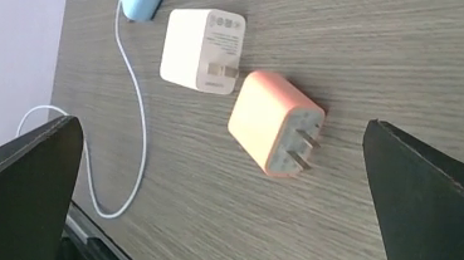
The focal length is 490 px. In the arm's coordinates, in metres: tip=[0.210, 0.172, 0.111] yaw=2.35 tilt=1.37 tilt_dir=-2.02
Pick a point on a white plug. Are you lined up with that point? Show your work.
White plug: at (204, 42)
Going straight down, the gripper lands at: (432, 157)
Gap right in the picture: about -0.131 m
Gap up in the picture: about 0.085 m
Picture right, in the arm's axes = (cos(yaw), sin(yaw)) = (cos(2.35), sin(2.35)) = (-0.703, 0.711)
Picture up, in the arm's axes = (-sin(yaw), cos(yaw)) = (-0.711, -0.703)
Move = gap right * picture right + gap up * picture up = -0.131 * (-0.703, 0.711) + 0.085 * (-0.711, -0.703) = (0.032, -0.153) m
Target = tip + move = (0.210, 0.172) + (0.032, -0.153) = (0.242, 0.019) m
Distance to move = sqrt(0.032^2 + (-0.153)^2) = 0.156 m
Lined up (within 0.02 m)? 0.156 >= 0.02, so no
